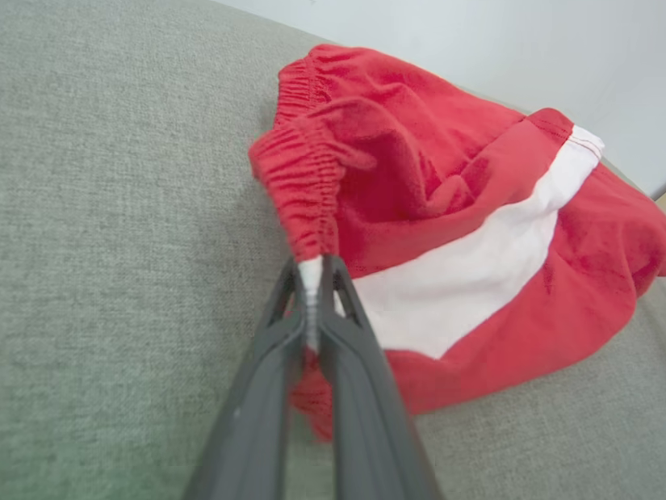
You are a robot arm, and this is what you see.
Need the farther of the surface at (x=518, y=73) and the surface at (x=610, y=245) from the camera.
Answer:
The surface at (x=518, y=73).
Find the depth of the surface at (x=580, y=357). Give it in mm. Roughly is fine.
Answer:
178 mm.
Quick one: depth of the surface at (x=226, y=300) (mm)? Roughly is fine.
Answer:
124 mm.
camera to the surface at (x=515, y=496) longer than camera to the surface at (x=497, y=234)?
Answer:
No.
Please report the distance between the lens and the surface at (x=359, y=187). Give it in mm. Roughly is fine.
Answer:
148 mm.
